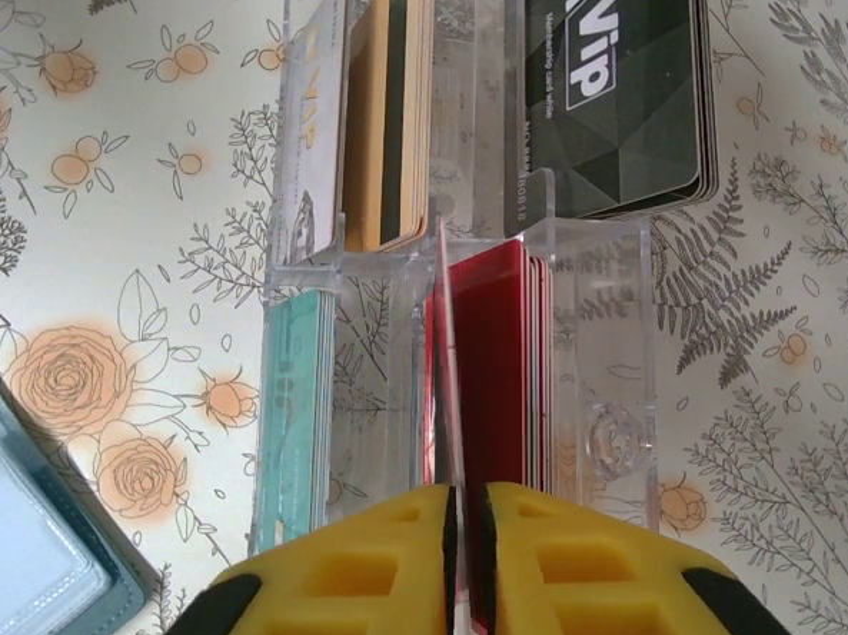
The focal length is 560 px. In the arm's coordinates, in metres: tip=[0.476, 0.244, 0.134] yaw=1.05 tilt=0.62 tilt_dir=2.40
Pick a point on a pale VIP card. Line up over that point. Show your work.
Pale VIP card: at (309, 172)
Going straight down, the gripper lands at: (417, 448)
Offset right in the picture ≈ -0.036 m
Offset up in the picture ≈ 0.088 m
Picture right, in the arm's axes = (cos(yaw), sin(yaw)) = (cos(1.05), sin(1.05)) = (0.498, 0.867)
Picture up, in the arm's axes = (-sin(yaw), cos(yaw)) = (-0.867, 0.498)
Move = offset right × picture right + offset up × picture up = -0.036 × (0.498, 0.867) + 0.088 × (-0.867, 0.498) = (-0.094, 0.013) m
Goal = tip + move = (0.476, 0.244) + (-0.094, 0.013) = (0.382, 0.257) m
Length of the move = √((-0.094)² + 0.013²) = 0.095 m
Lined up already (within 0.02 m)? 0.095 ≥ 0.02, so no
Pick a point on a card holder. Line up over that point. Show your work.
Card holder: at (67, 584)
Going straight down, the gripper lands at: (417, 448)
Offset right in the picture ≈ -0.111 m
Offset up in the picture ≈ -0.038 m
Picture right, in the arm's axes = (cos(yaw), sin(yaw)) = (cos(1.05), sin(1.05)) = (0.498, 0.867)
Picture up, in the arm's axes = (-sin(yaw), cos(yaw)) = (-0.867, 0.498)
Move = offset right × picture right + offset up × picture up = -0.111 × (0.498, 0.867) + (-0.038) × (-0.867, 0.498) = (-0.022, -0.115) m
Goal = tip + move = (0.476, 0.244) + (-0.022, -0.115) = (0.454, 0.129) m
Length of the move = √((-0.022)² + (-0.115)²) = 0.117 m
Lined up already (within 0.02 m)? 0.117 ≥ 0.02, so no
